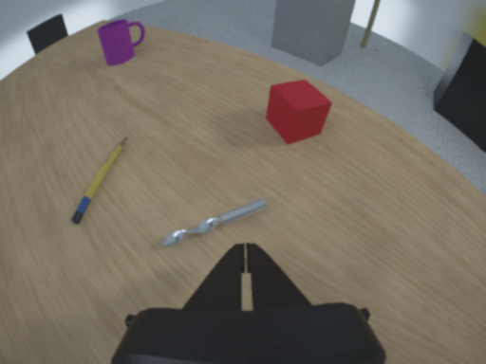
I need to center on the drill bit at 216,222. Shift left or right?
left

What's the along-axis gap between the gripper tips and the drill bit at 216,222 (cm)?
4.1

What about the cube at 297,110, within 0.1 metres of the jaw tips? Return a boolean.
false

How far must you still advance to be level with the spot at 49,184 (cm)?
7.0

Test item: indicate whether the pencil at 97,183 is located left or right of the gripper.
left

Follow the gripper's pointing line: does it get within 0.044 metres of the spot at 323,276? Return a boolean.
false

